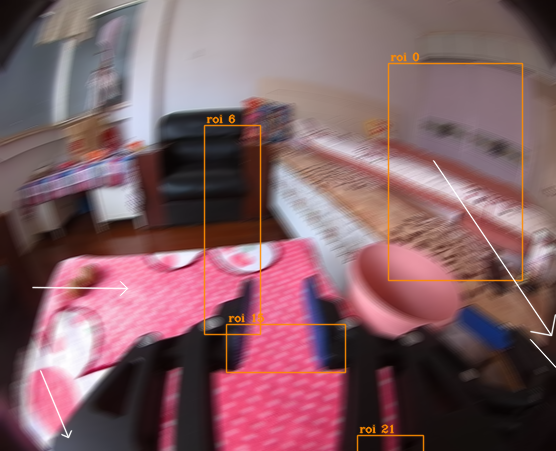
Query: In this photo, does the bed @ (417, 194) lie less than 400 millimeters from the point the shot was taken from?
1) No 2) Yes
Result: 1) No
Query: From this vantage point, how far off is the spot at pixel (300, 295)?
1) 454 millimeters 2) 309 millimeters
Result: 2) 309 millimeters
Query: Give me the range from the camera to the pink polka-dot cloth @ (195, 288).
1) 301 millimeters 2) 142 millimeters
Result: 1) 301 millimeters
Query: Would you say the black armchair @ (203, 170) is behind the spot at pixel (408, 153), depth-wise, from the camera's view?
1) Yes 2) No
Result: 2) No
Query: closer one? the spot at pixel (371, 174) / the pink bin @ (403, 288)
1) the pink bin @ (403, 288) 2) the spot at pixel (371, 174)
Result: 1) the pink bin @ (403, 288)
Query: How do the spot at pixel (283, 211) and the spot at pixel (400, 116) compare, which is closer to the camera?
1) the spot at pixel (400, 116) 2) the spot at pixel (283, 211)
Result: 2) the spot at pixel (283, 211)
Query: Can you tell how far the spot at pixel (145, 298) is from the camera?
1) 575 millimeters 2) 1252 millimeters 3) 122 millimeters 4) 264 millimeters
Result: 4) 264 millimeters
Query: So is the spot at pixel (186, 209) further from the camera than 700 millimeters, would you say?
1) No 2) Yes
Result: 2) Yes
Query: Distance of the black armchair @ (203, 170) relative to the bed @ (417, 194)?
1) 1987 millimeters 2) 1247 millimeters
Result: 2) 1247 millimeters
